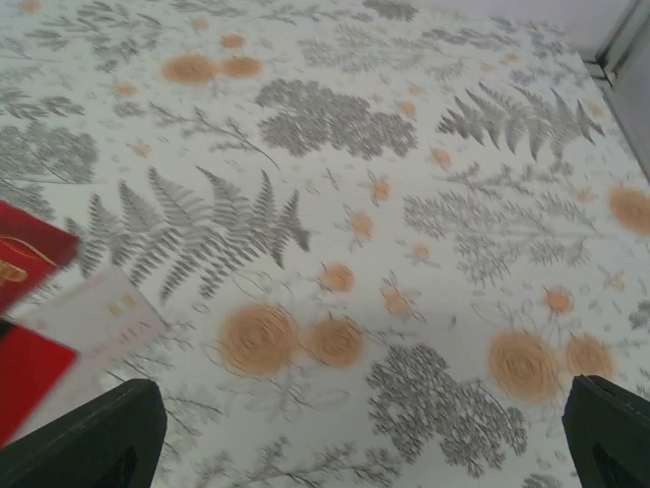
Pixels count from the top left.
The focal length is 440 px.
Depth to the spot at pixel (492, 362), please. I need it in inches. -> 9.2
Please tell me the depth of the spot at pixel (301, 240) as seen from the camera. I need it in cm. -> 27.0
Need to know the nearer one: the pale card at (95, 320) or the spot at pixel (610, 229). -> pale card at (95, 320)
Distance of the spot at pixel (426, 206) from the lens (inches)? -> 11.6
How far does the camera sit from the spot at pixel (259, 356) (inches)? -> 8.9
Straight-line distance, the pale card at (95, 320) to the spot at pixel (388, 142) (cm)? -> 22.4
